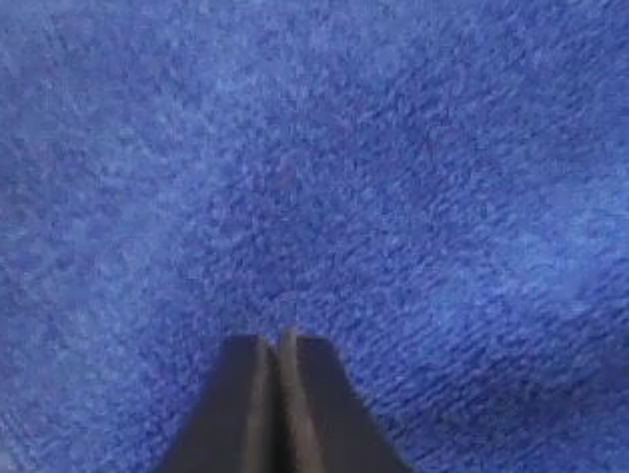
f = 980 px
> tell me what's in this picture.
a fuzzy blue fabric fills the view, with the dark tips of a gripper poking in at the bottom.
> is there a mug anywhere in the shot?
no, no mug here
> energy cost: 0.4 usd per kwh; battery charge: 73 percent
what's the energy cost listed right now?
the energy cost is 0.4 usd per kwh.
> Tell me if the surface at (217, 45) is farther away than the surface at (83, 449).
yes
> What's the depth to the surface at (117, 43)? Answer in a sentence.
It's 6 inches away.
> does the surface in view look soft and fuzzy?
yes, it has a soft, fuzzy texture.
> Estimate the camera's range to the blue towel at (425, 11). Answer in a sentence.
The depth is 6 inches.
